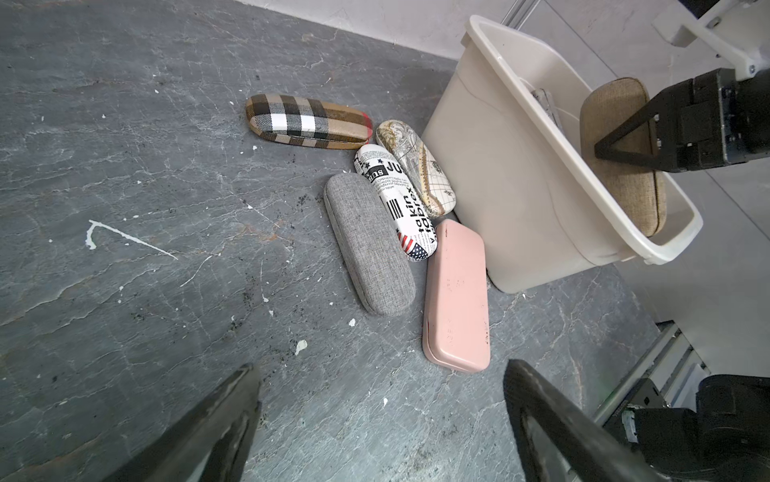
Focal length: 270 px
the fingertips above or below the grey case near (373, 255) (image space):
below
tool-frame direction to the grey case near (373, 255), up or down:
down
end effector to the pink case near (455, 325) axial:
0.15 m
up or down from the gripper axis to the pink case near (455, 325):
down
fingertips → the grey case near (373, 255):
0.18 m
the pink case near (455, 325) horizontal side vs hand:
right
